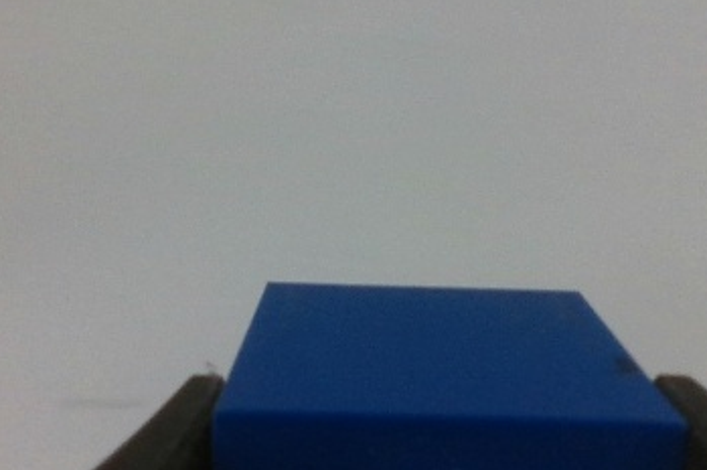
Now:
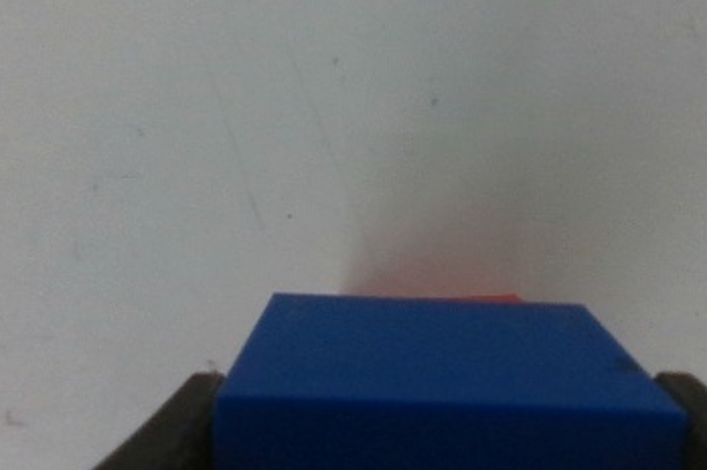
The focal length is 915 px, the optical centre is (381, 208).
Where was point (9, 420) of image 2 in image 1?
out of view
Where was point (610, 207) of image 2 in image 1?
out of view
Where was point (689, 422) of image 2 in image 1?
on the gripper
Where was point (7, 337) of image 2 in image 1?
out of view
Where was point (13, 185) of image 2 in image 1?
out of view
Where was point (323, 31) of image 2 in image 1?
out of view
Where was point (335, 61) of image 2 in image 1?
out of view
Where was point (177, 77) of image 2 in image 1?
out of view
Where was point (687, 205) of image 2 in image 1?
out of view
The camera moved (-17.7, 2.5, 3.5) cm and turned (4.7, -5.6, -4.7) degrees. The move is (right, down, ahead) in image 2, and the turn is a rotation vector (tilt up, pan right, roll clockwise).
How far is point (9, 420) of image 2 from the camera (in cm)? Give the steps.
Same point in image 1: out of view, so can't triangulate
Depth ≈ 25.3 cm
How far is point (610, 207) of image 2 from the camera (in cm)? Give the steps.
Same point in image 1: out of view, so can't triangulate
Depth ≈ 25.7 cm
